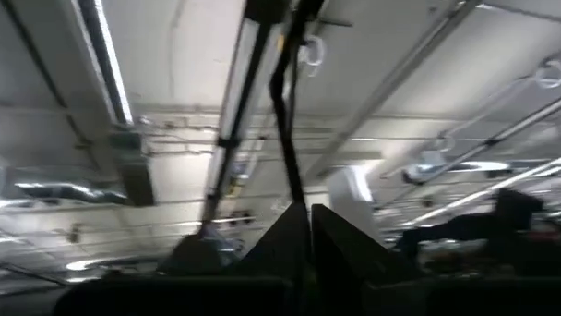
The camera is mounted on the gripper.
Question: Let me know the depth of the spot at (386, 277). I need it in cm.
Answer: Close to 5.7 cm.

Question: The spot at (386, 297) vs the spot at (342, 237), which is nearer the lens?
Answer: Going with the spot at (386, 297).

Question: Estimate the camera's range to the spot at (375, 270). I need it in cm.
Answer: That's 6.0 cm.

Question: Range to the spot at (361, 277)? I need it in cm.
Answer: 5.8 cm, roughly.

